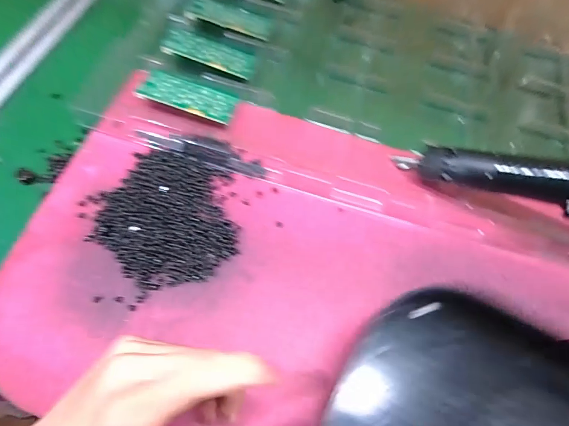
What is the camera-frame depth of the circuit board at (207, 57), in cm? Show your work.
Edges: (164, 37), (254, 69)
Real size across the line of sight ≈ 10.4 cm
Size in pixels = sqrt((254 - 164)^2 + (69 - 37)^2) = 96 px
Focal length ≈ 340 px
Distance = focal length * real size / size in pixels = 340 * 10.4 / 96 = 36.8 cm
